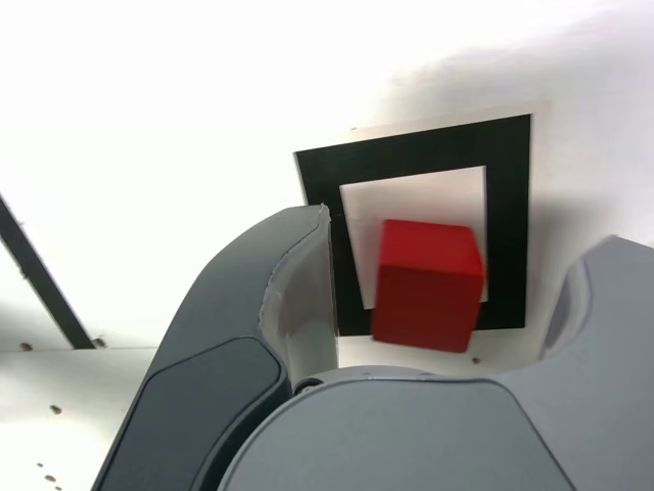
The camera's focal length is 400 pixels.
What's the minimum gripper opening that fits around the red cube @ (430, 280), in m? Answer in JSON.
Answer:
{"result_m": 0.039}
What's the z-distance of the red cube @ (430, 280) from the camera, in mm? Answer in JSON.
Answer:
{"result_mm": 152}
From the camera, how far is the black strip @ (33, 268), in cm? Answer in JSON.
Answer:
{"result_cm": 24.2}
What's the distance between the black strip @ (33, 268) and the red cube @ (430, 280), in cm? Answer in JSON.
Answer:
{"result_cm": 23.6}
